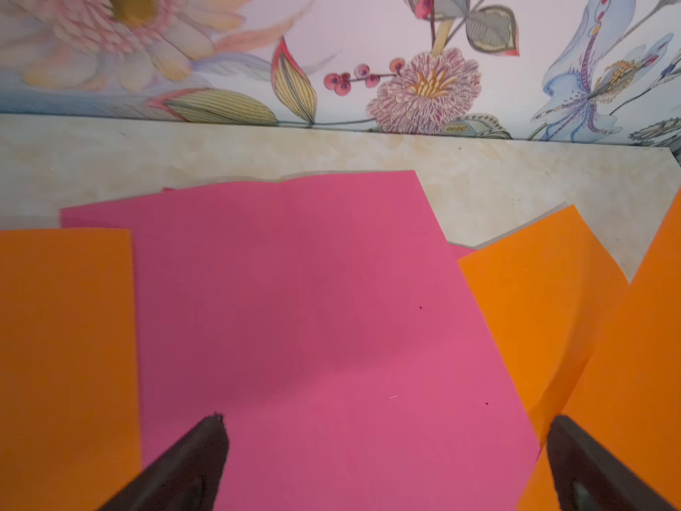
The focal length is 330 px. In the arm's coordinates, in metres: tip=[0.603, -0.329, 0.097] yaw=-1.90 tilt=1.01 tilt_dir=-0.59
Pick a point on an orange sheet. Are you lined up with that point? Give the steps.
Orange sheet: pixel (31, 431)
Going straight down, the gripper lands at: (326, 437)
Error right in the picture ≈ -0.113 m
Error up in the picture ≈ 0.003 m
Picture right, in the arm's axes = (cos(yaw), sin(yaw)) = (cos(-1.90), sin(-1.90)) = (-0.323, -0.946)
Picture up, in the arm's axes = (-sin(yaw), cos(yaw)) = (0.946, -0.323)
Move = error right × picture right + error up × picture up = -0.113 × (-0.323, -0.946) + 0.003 × (0.946, -0.323) = (0.039, 0.106) m
Target = tip + move = (0.603, -0.329) + (0.039, 0.106) = (0.642, -0.223) m
Length of the move = √(0.039² + 0.106²) = 0.113 m
Lined up (within 0.02 m)? 0.113 ≥ 0.02, so no
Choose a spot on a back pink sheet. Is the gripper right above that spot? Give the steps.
Back pink sheet: pixel (311, 325)
Going straight down, the gripper lands at: (326, 437)
Error right in the picture ≈ -0.013 m
Error up in the picture ≈ 0.050 m
Picture right, in the arm's axes = (cos(yaw), sin(yaw)) = (cos(-1.90), sin(-1.90)) = (-0.323, -0.946)
Picture up, in the arm's axes = (-sin(yaw), cos(yaw)) = (0.946, -0.323)
Move = error right × picture right + error up × picture up = -0.013 × (-0.323, -0.946) + 0.050 × (0.946, -0.323) = (0.051, -0.004) m
Target = tip + move = (0.603, -0.329) + (0.051, -0.004) = (0.654, -0.333) m
Length of the move = √(0.051² + (-0.004)²) = 0.051 m
Lined up (within 0.02 m)? 0.051 ≥ 0.02, so no
